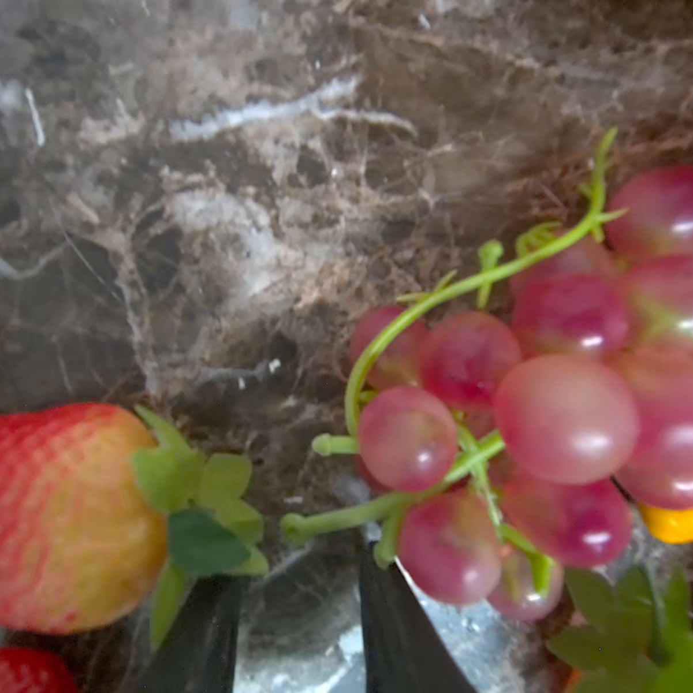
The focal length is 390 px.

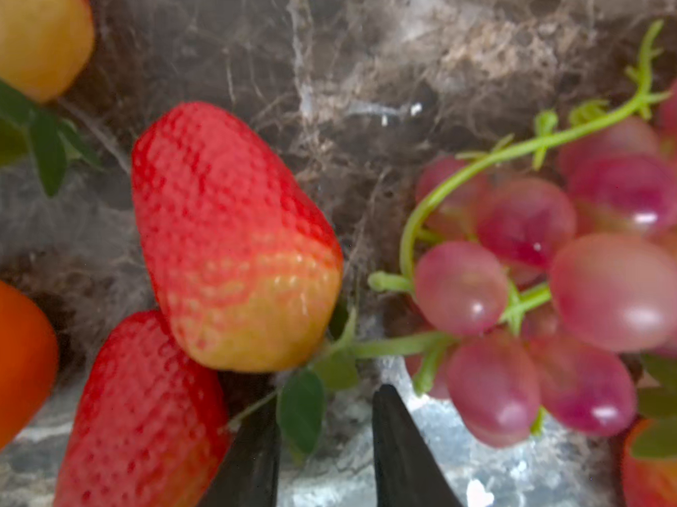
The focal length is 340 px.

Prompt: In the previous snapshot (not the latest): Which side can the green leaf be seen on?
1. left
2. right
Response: 1

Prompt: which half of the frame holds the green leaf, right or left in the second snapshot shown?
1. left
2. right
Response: 1

